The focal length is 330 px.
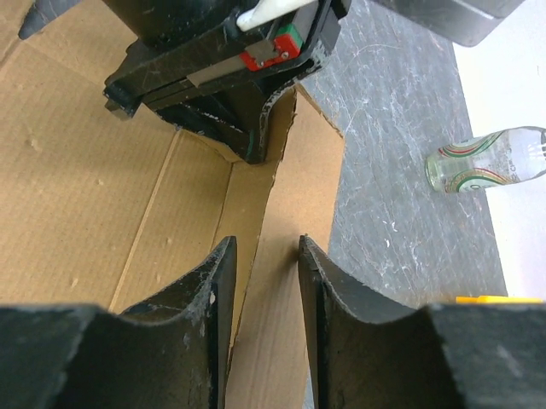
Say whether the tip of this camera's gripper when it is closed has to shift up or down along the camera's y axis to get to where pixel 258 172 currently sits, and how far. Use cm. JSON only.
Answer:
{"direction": "up", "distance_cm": 3.7}

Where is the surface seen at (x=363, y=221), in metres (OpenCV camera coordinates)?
(0.093, 0.016, 0.340)

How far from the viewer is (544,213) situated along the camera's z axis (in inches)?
22.06

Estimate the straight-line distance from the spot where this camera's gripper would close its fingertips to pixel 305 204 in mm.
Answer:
28

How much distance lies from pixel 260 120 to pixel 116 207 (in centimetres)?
9.7

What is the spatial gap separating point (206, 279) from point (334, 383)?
4.4cm

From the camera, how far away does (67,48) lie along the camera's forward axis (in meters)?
0.184

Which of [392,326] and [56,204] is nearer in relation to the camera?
[392,326]

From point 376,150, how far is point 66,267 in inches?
12.57

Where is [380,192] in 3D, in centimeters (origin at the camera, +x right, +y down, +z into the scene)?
(12.0, -1.3, 36.8)

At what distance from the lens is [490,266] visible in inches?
21.88

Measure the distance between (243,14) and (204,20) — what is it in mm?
16

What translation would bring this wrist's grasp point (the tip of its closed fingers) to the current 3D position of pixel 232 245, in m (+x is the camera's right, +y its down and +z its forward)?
(-0.014, -0.001, -0.009)

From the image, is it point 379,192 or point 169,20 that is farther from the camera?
point 379,192

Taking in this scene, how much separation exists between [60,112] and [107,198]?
0.051 meters

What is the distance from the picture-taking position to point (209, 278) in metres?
0.098

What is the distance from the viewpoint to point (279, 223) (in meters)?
0.145

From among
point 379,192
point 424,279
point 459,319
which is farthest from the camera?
point 424,279

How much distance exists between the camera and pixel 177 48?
110 millimetres

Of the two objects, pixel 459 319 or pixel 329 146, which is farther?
pixel 329 146

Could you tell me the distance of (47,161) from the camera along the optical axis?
0.171 meters

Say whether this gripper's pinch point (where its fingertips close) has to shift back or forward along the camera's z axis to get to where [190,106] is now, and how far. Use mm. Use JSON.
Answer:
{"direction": "forward", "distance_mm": 18}

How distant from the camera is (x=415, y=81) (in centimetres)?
46.9

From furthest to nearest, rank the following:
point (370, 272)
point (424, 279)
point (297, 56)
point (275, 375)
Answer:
1. point (424, 279)
2. point (370, 272)
3. point (275, 375)
4. point (297, 56)

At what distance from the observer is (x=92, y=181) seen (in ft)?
0.600

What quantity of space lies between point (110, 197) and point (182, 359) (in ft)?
0.486

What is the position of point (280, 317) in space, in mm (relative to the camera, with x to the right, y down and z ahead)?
(4, 46, 137)
